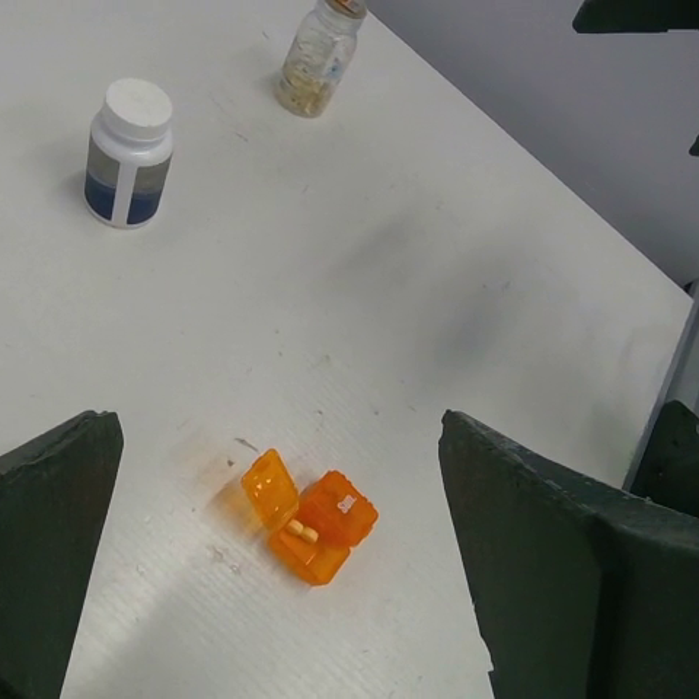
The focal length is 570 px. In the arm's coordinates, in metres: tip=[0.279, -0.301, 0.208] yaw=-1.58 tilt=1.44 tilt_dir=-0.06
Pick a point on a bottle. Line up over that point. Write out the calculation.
Bottle: at (319, 58)
Where the gripper would land: (154, 563)
Offset right in the picture ~ 0.076 m
Offset up in the picture ~ 0.388 m
Picture right, in the arm's axes = (cos(yaw), sin(yaw)) = (cos(-1.58), sin(-1.58)) = (-0.009, -1.000)
Picture up, in the arm's axes = (-sin(yaw), cos(yaw)) = (1.000, -0.009)
Move = offset right * picture right + offset up * picture up = 0.076 * (-0.009, -1.000) + 0.388 * (1.000, -0.009) = (0.387, -0.079) m
Goal = tip + move = (0.279, -0.301) + (0.387, -0.079) = (0.666, -0.380) m
Distance to move = sqrt(0.387**2 + (-0.079)**2) = 0.395 m
Lined up before moving (within 0.02 m)? 0.395 >= 0.02, so no
